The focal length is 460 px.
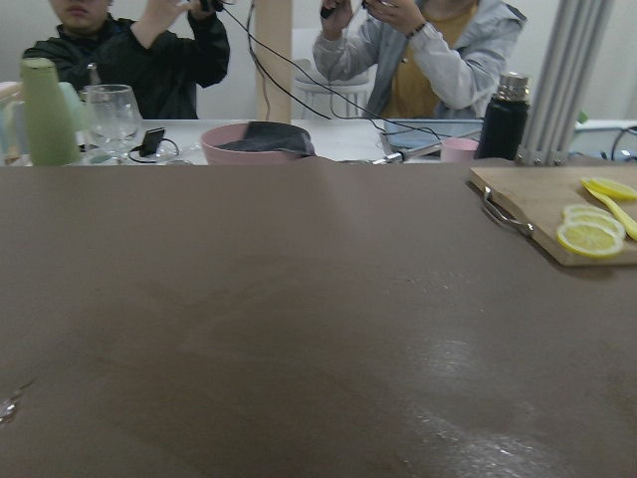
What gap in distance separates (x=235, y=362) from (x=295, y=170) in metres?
0.329

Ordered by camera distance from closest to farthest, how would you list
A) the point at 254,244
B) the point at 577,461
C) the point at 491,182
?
the point at 577,461
the point at 254,244
the point at 491,182

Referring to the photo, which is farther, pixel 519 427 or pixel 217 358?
pixel 217 358

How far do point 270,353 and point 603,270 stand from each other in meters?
0.306

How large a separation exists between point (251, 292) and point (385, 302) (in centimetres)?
11.0

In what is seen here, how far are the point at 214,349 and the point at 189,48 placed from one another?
102.3cm

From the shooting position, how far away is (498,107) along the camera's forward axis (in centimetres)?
72.6

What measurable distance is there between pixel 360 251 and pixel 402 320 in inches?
3.84

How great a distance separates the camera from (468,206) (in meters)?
0.520

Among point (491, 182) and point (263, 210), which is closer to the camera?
point (263, 210)

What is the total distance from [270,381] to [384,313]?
0.353ft

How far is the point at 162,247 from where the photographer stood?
1.433ft

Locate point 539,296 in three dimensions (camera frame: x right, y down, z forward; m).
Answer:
(0.181, 0.045, 0.380)

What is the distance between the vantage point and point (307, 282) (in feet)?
1.293

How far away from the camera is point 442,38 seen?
1063 mm

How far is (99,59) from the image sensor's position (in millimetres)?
1074

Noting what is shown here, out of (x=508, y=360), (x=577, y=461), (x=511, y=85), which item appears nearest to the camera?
(x=577, y=461)

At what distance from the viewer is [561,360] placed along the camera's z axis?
1.052ft

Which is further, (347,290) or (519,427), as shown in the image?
(347,290)

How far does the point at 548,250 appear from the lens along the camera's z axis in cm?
45.7

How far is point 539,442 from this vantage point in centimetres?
26.8

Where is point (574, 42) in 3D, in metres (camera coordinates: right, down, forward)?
(0.330, -0.258, 0.595)

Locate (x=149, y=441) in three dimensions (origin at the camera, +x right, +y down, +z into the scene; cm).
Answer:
(-9.8, 11.6, 26.8)
